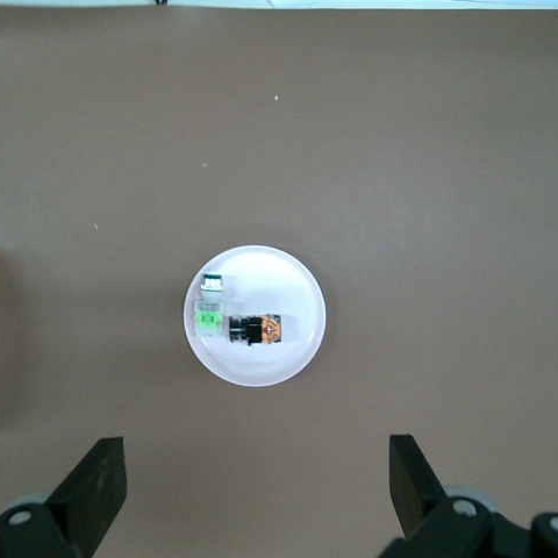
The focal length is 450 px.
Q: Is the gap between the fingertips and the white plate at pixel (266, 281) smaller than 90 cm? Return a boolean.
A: True
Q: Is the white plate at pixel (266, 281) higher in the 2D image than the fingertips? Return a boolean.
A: True
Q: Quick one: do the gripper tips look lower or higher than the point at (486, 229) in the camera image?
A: Lower
